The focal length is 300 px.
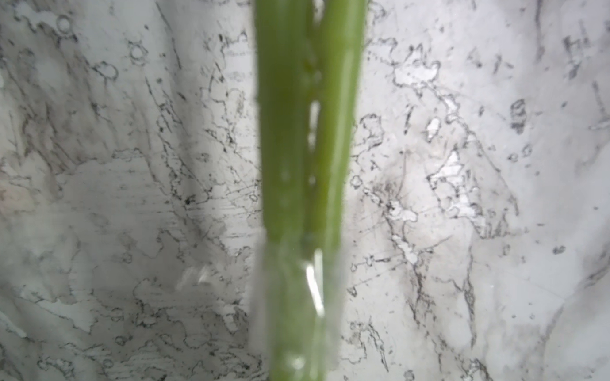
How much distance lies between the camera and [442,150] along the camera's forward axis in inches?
4.50

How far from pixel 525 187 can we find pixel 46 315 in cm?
21.1

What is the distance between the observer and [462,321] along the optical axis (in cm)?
13.3

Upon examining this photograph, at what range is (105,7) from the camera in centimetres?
9.9

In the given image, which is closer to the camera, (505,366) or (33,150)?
(33,150)

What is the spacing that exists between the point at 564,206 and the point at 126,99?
0.559 ft

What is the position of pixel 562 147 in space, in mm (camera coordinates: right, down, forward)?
(93, -15, 116)

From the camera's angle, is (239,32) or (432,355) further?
(432,355)

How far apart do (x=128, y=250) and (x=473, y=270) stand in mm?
144

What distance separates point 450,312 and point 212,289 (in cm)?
10.4

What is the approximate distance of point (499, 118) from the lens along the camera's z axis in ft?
0.369

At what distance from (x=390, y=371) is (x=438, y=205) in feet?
0.252

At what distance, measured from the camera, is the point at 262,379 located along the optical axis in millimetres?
139

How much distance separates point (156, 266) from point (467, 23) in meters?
0.145

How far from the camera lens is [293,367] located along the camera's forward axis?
87 millimetres

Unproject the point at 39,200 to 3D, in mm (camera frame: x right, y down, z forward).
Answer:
(-109, 4, 115)

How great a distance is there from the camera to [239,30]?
0.103m

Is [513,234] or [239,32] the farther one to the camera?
[513,234]

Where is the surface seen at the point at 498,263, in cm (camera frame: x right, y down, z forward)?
(7.9, 2.8, 12.6)

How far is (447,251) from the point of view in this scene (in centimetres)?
12.4

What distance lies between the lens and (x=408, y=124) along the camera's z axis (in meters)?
0.112
